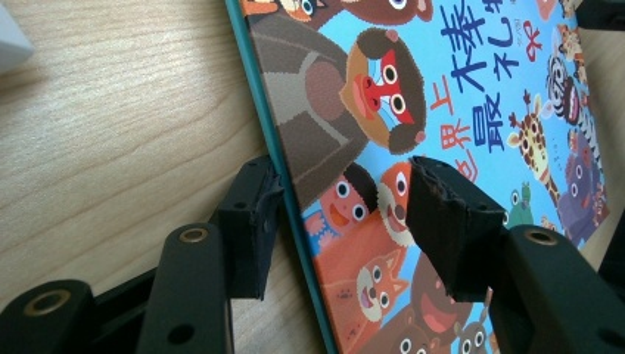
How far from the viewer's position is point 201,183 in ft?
0.311

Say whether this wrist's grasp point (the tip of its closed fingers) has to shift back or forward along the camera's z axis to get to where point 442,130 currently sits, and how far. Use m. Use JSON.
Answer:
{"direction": "forward", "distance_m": 0.021}

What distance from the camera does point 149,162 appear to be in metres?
0.088

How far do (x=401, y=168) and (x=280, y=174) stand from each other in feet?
0.154

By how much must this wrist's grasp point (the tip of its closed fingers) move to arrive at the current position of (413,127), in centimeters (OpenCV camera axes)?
(2.8, -2.0, 0.7)

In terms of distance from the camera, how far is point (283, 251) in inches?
3.89

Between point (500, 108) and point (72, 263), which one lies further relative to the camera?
point (500, 108)

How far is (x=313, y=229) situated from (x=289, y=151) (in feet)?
0.075

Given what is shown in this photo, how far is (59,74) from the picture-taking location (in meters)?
0.078

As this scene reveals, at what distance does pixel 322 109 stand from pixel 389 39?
4.1 centimetres

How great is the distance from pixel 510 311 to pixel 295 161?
2.37 inches

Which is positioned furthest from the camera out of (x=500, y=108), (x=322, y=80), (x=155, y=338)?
(x=500, y=108)

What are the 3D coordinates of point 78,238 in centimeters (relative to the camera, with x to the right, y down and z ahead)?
(-5.8, 1.5, 7.8)

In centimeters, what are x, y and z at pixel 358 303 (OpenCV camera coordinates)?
(1.4, 3.9, 9.8)

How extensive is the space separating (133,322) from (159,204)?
3.5 cm

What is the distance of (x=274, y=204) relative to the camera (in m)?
0.083

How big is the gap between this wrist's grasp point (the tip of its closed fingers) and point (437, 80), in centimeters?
6.1

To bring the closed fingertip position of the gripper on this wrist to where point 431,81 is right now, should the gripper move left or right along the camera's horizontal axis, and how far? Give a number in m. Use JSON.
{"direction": "right", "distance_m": 0.038}

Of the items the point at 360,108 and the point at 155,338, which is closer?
the point at 155,338

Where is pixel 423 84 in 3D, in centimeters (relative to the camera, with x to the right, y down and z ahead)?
(4.3, -3.6, 12.4)

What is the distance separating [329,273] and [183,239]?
0.044 meters

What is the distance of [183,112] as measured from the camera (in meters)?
0.093

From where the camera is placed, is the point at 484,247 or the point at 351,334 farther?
the point at 351,334

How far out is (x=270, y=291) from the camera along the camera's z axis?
105 mm

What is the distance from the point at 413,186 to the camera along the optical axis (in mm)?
96

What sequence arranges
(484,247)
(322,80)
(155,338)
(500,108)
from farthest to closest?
(500,108)
(322,80)
(484,247)
(155,338)

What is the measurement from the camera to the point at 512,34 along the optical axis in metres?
0.175
